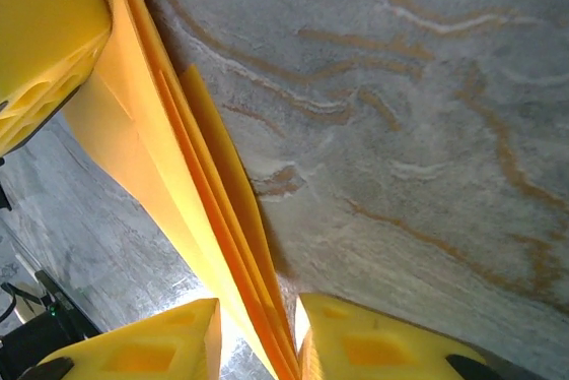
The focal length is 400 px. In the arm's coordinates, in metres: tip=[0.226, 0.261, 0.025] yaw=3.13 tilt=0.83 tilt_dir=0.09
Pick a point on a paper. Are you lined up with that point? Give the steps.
Paper: at (150, 128)
Where the gripper would land, going straight down: (289, 290)
Offset right in the image ≈ -0.050 m
Offset up in the image ≈ 0.030 m
Image right, in the arm's axes = (cos(yaw), sin(yaw)) = (cos(3.13), sin(3.13)) = (-1.000, 0.012)
Image up, in the arm's axes = (-sin(yaw), cos(yaw)) = (-0.012, -1.000)
Move = offset right * image right + offset up * image up = -0.050 * (-1.000, 0.012) + 0.030 * (-0.012, -1.000) = (0.050, -0.031) m
Target = tip + move = (0.226, 0.261) + (0.050, -0.031) = (0.276, 0.230) m
Length of the move = sqrt(0.050^2 + (-0.031)^2) = 0.059 m
Lined up (within 0.02 m)? 0.059 >= 0.02, so no
